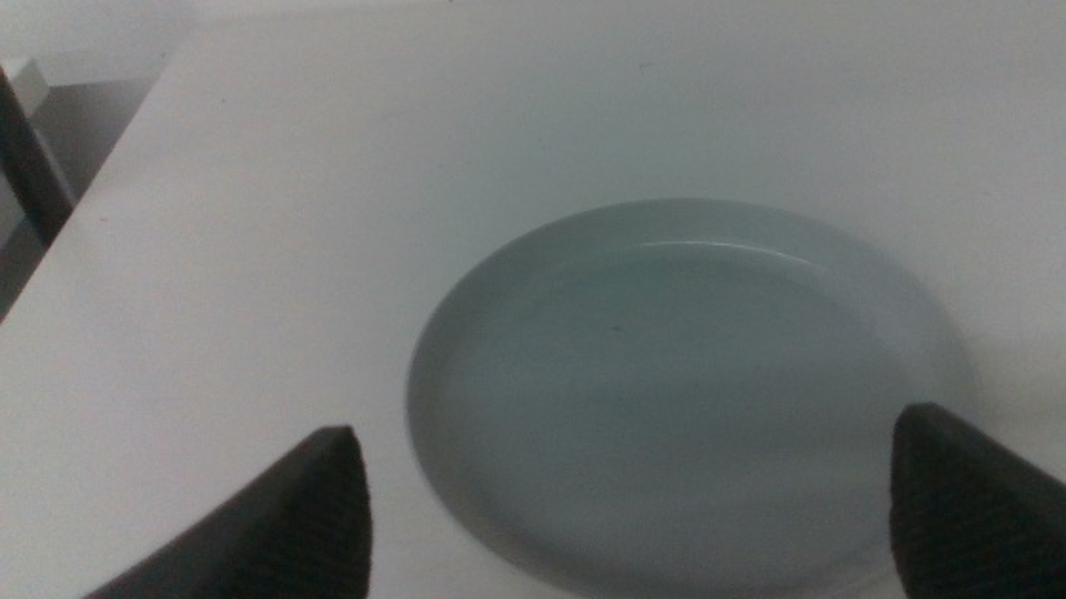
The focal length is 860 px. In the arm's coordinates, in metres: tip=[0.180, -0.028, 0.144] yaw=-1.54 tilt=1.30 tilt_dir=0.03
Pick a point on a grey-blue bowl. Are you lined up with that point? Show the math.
Grey-blue bowl: pixel (688, 388)
Spot straight below the gripper: below the picture
Offset right in the picture: about 0.024 m
Offset up in the picture: about 0.140 m
Picture right, in the arm's axes = (cos(yaw), sin(yaw)) = (cos(-1.54), sin(-1.54)) = (0.031, -1.000)
Picture up, in the arm's axes = (-sin(yaw), cos(yaw)) = (1.000, 0.031)
Move = offset right * picture right + offset up * picture up = 0.024 * (0.031, -1.000) + 0.140 * (1.000, 0.031) = (0.141, -0.020) m
New position = tip + move = (0.180, -0.028) + (0.141, -0.020) = (0.321, -0.048) m
Distance to move = sqrt(0.141^2 + (-0.020)^2) = 0.142 m
Lined up (within 0.02 m)? 0.142 >= 0.02, so no
